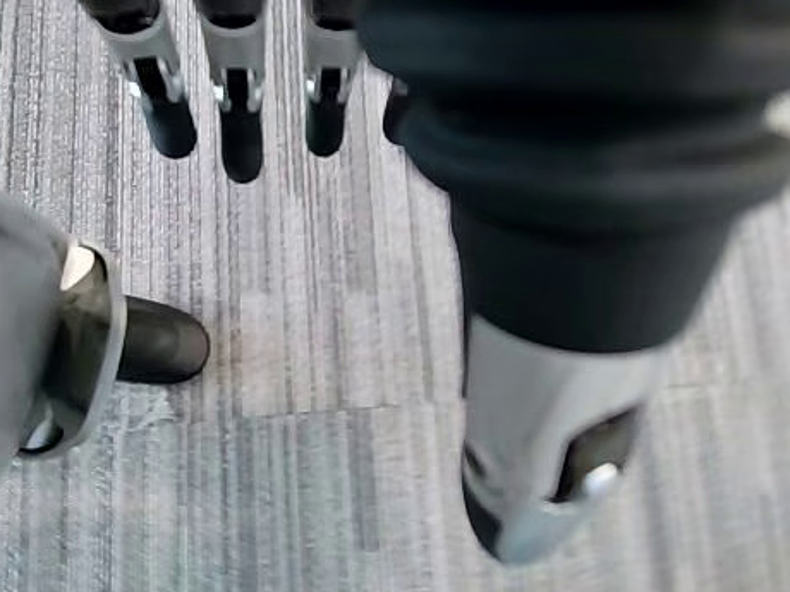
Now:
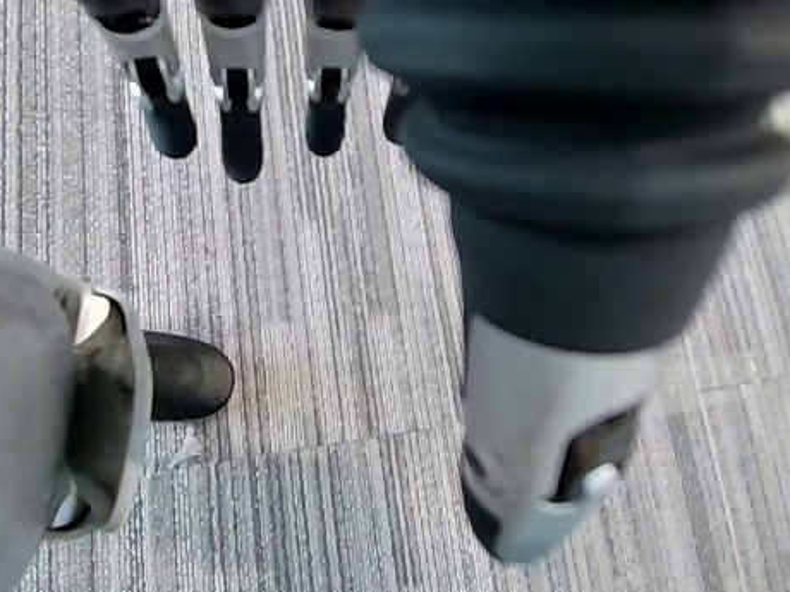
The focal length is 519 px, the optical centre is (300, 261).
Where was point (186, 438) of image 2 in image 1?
[159, 400]
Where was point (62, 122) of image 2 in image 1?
[55, 82]
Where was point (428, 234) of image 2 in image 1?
[412, 218]
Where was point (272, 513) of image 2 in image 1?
[239, 474]
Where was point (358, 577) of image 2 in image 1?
[318, 539]
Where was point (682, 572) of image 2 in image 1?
[632, 557]
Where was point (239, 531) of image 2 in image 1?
[207, 488]
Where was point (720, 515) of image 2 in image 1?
[674, 506]
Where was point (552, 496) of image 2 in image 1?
on the gripper
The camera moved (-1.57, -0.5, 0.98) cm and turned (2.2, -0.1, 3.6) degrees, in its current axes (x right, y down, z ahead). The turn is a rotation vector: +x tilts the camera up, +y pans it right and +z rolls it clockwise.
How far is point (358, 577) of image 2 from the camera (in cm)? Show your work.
Same point in image 1: (318, 539)
Lens distortion: small
Corrected for the turn = (318, 539) rotated by (-2.2, 0.1, -3.6) degrees = (338, 563)
Disparity in x = 338 - 358 = -20 px
Pixels from centre = 338 - 300 = 38 px
Depth = (focal length · move right - pixels from centre · move ahead) / disparity = (519 · (-1.57) - 38 · 0.98) / (-20) = (-814.83 - 37.24) / (-20) = -852.07 / (-20) = 42.6 cm
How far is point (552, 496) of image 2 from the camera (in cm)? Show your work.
Same point in image 1: it moves with the camera, so can't triangulate
Estimated depth ≈ 7.6 cm
